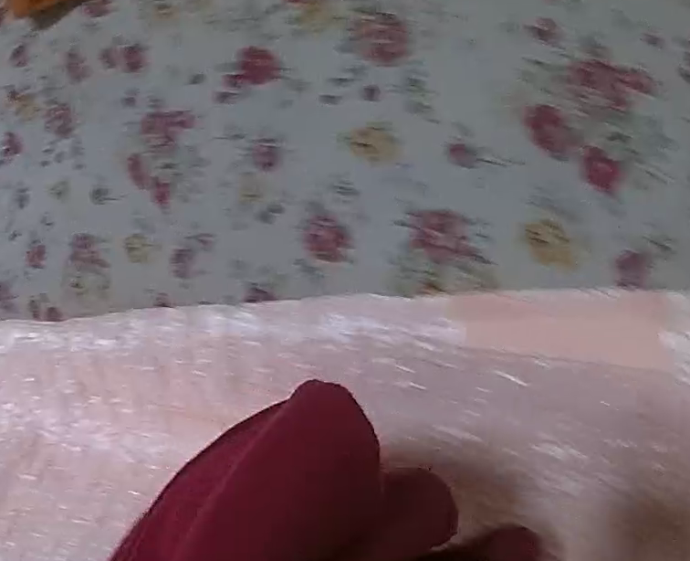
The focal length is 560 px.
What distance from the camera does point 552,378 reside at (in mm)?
239

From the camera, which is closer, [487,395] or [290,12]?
[487,395]

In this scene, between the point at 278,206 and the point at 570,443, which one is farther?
the point at 278,206

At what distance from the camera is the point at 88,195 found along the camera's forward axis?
387 millimetres

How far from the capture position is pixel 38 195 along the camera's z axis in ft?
1.36

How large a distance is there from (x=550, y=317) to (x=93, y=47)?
337 mm

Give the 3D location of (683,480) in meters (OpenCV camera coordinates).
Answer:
(0.165, 0.075, 0.222)

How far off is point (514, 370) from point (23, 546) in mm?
313

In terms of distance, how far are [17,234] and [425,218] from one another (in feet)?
1.12

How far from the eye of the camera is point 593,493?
0.24 m

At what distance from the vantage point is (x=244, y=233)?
1.085 ft

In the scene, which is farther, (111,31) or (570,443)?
(111,31)

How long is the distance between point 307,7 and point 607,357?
0.23 m

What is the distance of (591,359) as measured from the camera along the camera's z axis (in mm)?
229

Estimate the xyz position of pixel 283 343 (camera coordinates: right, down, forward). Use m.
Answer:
(-0.032, 0.032, 0.289)

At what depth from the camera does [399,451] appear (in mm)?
279

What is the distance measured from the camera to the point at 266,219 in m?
0.33

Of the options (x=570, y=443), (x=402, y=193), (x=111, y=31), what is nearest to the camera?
(x=570, y=443)

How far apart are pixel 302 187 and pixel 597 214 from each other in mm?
157

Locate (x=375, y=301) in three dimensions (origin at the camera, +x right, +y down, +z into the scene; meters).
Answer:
(0.015, 0.010, 0.278)

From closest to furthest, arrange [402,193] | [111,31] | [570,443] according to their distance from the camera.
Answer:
[570,443] < [402,193] < [111,31]

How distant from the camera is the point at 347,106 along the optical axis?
302 mm

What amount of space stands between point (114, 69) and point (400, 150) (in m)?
0.21
